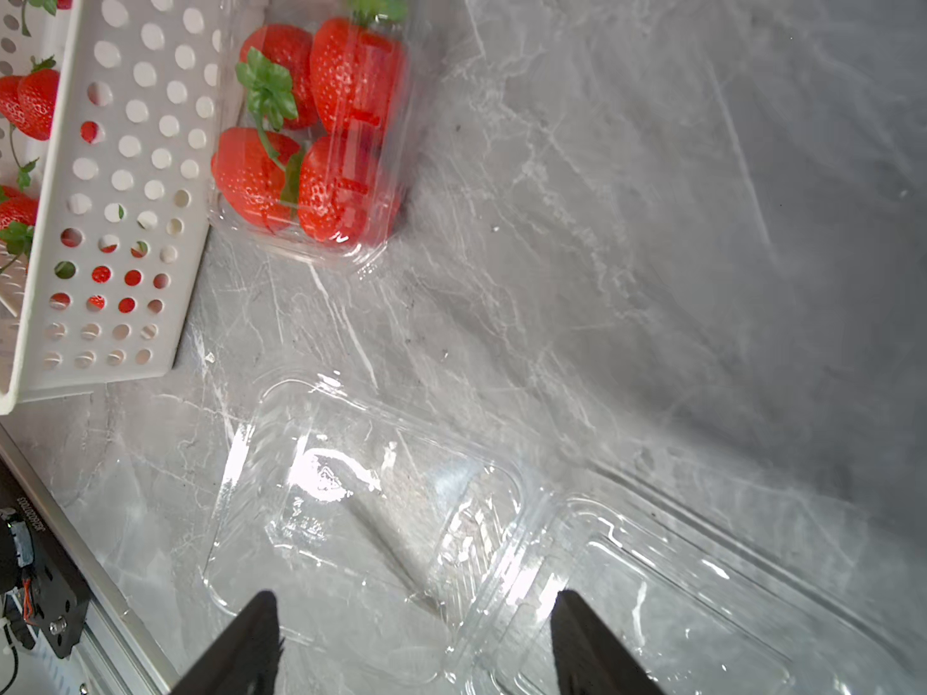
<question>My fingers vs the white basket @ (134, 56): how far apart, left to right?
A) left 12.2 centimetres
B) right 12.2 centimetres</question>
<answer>A) left 12.2 centimetres</answer>
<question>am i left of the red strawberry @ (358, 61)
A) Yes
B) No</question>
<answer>B) No</answer>
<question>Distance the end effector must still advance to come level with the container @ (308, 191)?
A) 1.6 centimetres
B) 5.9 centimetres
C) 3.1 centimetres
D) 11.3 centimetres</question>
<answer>D) 11.3 centimetres</answer>
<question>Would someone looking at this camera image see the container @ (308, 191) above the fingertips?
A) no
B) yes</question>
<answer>B) yes</answer>
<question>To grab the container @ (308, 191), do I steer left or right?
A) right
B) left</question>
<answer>B) left</answer>
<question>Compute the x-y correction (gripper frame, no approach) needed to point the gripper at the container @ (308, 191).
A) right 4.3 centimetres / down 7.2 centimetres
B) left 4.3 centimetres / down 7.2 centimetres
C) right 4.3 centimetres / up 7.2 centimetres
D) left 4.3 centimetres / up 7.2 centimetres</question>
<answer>D) left 4.3 centimetres / up 7.2 centimetres</answer>
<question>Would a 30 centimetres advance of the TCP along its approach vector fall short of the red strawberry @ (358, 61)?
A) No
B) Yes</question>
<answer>A) No</answer>
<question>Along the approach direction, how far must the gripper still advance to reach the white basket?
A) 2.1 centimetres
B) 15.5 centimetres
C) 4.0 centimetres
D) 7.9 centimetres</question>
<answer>B) 15.5 centimetres</answer>
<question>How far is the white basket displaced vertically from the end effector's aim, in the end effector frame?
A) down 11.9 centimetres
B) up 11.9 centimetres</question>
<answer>B) up 11.9 centimetres</answer>
